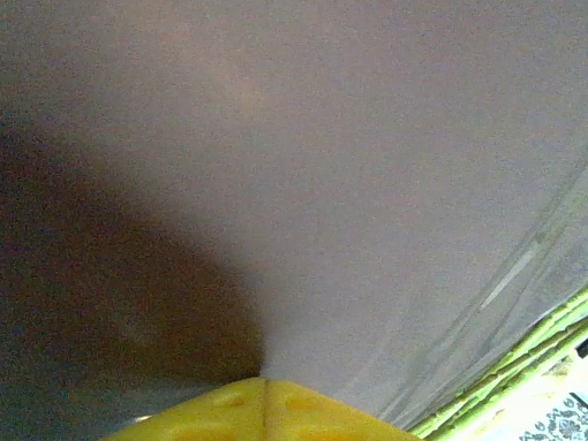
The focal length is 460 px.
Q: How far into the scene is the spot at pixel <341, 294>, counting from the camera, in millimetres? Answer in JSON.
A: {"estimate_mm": 105}
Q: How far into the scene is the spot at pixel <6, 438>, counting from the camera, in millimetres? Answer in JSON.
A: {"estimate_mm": 73}
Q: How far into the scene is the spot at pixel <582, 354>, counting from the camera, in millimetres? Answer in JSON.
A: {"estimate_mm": 619}
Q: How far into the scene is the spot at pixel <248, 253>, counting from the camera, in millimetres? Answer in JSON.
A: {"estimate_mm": 78}
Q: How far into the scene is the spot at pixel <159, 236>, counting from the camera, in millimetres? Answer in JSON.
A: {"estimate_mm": 65}
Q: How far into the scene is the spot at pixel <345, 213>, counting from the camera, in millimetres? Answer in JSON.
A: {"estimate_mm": 88}
